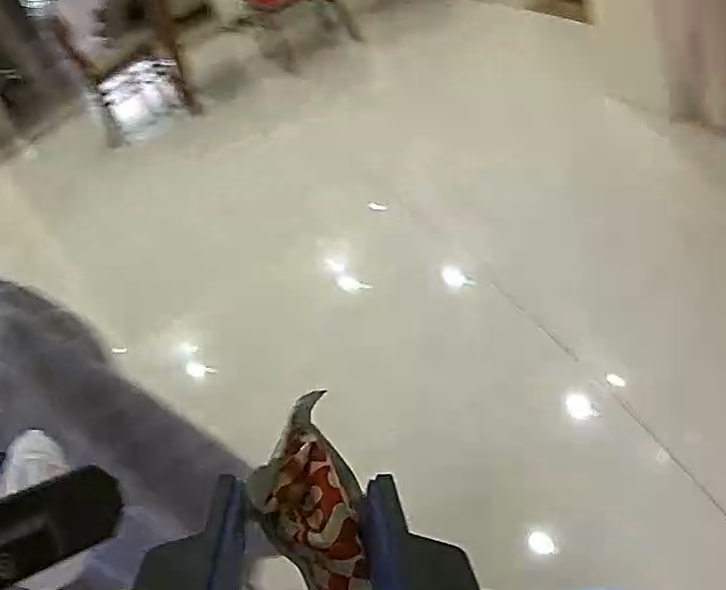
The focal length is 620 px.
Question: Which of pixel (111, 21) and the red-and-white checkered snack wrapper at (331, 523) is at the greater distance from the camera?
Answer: pixel (111, 21)

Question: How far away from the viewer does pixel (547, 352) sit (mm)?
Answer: 1082 mm

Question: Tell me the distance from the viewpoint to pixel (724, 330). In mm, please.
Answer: 973 mm

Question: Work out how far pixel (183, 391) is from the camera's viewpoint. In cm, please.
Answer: 133.0 cm

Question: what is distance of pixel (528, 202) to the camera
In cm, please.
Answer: 143.1 cm

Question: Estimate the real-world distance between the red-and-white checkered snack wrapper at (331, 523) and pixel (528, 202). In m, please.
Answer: 1.402 m

